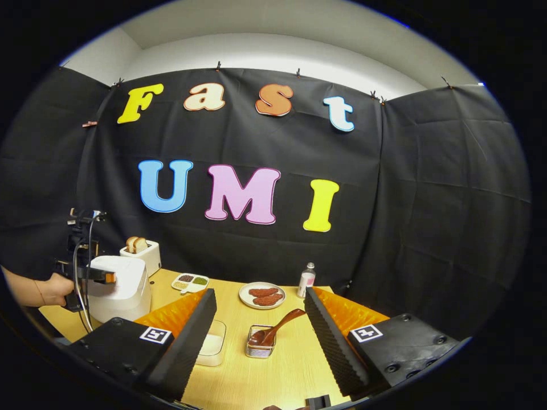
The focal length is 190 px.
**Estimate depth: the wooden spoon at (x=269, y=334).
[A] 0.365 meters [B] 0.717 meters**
A

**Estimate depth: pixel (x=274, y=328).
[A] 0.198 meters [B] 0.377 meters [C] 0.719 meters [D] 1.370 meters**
B

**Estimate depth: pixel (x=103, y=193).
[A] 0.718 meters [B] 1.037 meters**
A

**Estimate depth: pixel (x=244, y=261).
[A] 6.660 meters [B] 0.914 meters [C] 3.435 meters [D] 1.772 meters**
B

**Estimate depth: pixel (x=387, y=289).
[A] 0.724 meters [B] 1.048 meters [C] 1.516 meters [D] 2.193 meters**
A

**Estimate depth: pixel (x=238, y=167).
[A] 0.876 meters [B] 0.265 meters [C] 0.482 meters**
A

